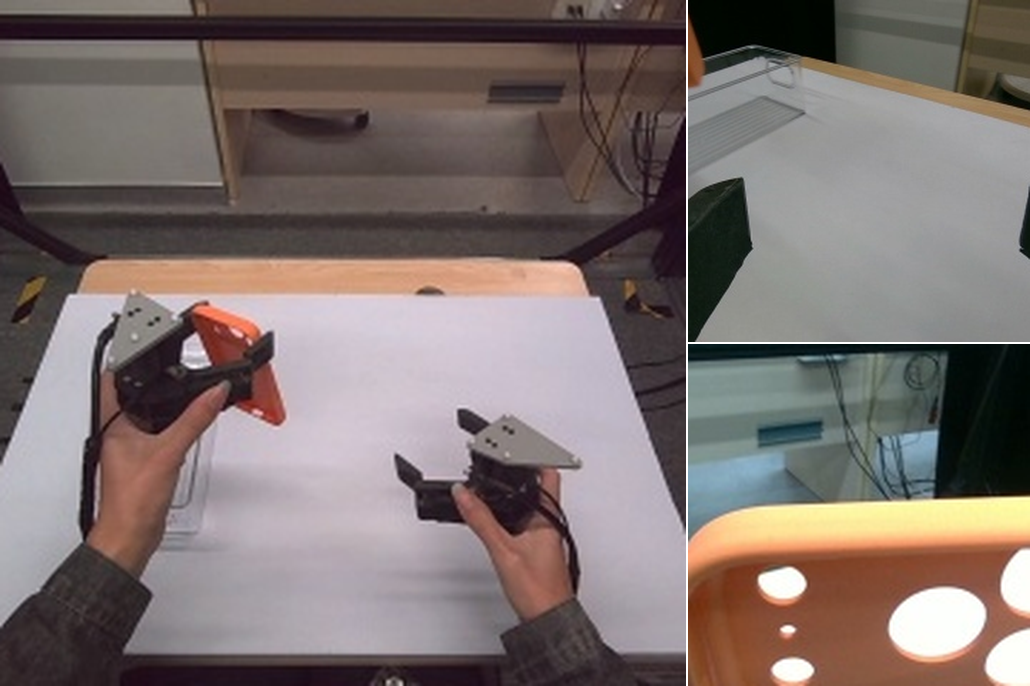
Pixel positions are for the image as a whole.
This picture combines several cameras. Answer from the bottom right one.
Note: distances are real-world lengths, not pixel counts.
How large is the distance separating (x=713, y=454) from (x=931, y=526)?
1516 mm

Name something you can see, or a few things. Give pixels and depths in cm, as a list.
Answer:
- orange phone case [924, 665]: 8.7 cm

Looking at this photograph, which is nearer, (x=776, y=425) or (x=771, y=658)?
(x=771, y=658)

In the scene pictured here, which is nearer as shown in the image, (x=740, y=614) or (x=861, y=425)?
(x=740, y=614)

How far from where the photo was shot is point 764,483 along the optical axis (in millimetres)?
2168

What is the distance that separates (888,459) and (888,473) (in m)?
0.063

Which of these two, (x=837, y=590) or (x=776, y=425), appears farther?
(x=776, y=425)

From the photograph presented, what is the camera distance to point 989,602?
82 millimetres

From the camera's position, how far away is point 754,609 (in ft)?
0.267

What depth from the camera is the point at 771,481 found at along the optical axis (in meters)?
2.207

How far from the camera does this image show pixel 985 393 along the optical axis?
4.926 feet

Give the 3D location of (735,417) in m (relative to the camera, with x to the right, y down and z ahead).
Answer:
(-0.349, -0.272, 1.495)

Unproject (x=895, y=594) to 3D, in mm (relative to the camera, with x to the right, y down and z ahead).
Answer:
(6, 12, 81)

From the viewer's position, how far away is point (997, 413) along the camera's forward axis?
4.992 ft

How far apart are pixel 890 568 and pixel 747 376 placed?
1.462 meters

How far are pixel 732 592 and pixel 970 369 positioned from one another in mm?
1514

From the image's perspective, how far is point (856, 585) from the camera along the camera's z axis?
0.263 feet

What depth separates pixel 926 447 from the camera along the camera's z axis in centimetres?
193.8
